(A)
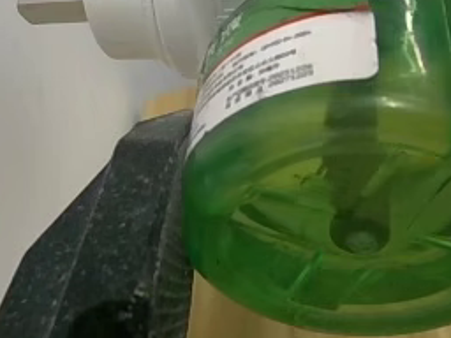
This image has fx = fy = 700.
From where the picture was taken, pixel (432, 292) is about 8.0cm away.
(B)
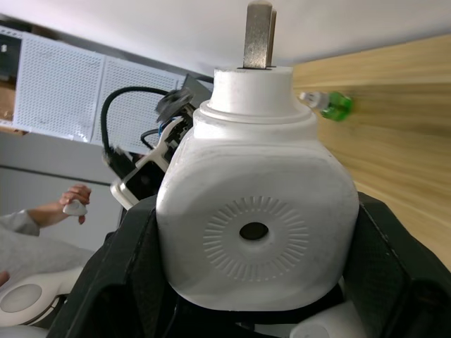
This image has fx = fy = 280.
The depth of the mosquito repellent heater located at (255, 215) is 7.4cm.
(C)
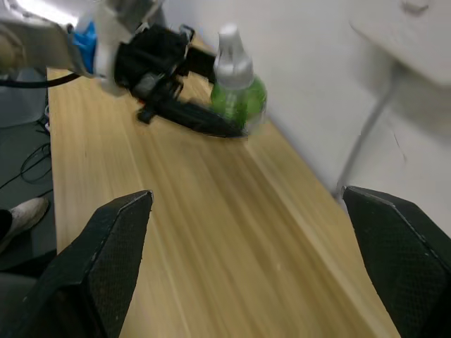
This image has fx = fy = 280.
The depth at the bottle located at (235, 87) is 20.9cm.
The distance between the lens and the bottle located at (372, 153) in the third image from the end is 6.5cm.
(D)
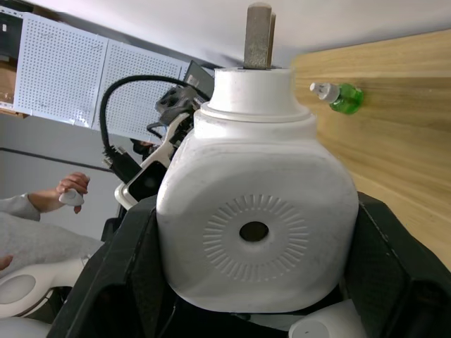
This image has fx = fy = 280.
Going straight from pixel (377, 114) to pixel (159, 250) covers 40.0cm.
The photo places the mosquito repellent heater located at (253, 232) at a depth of 7.9cm.
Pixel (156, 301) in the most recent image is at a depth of 7.4cm.
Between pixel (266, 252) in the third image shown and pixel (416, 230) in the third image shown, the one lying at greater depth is pixel (266, 252) in the third image shown.
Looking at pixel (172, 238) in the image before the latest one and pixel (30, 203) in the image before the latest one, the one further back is pixel (30, 203) in the image before the latest one.
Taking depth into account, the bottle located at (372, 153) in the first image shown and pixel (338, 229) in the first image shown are 1.2cm apart.
